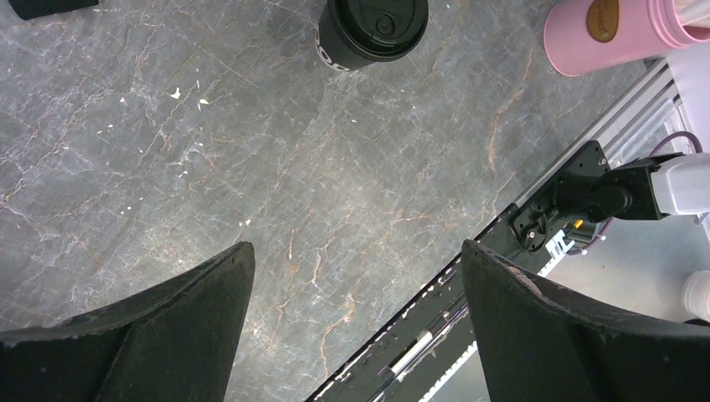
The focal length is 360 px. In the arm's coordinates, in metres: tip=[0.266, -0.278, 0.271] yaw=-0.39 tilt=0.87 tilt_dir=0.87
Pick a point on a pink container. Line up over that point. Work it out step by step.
Pink container: at (651, 33)
Where the gripper would land: (276, 204)
Error right in the image ≈ 0.387 m
Error up in the image ≈ 0.183 m
Image right, in the arm's axes = (cos(yaw), sin(yaw)) = (cos(-0.39), sin(-0.39)) = (0.925, -0.380)
Image up, in the arm's axes = (-sin(yaw), cos(yaw)) = (0.380, 0.925)
Move = error right × image right + error up × image up = 0.387 × (0.925, -0.380) + 0.183 × (0.380, 0.925) = (0.428, 0.022) m
Target = tip + move = (0.266, -0.278) + (0.428, 0.022) = (0.694, -0.256) m
Length of the move = √(0.428² + 0.022²) = 0.429 m
Lined up already (within 0.02 m)? 0.429 ≥ 0.02, so no
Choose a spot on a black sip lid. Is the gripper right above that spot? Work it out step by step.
Black sip lid: at (383, 23)
Where the gripper would land: (276, 204)
Error right in the image ≈ 0.071 m
Error up in the image ≈ 0.153 m
Image right, in the arm's axes = (cos(yaw), sin(yaw)) = (cos(-0.39), sin(-0.39)) = (0.925, -0.380)
Image up, in the arm's axes = (-sin(yaw), cos(yaw)) = (0.380, 0.925)
Move = error right × image right + error up × image up = 0.071 × (0.925, -0.380) + 0.153 × (0.380, 0.925) = (0.124, 0.115) m
Target = tip + move = (0.266, -0.278) + (0.124, 0.115) = (0.390, -0.163) m
Length of the move = √(0.124² + 0.115²) = 0.169 m
Lined up (within 0.02 m)? 0.169 ≥ 0.02, so no
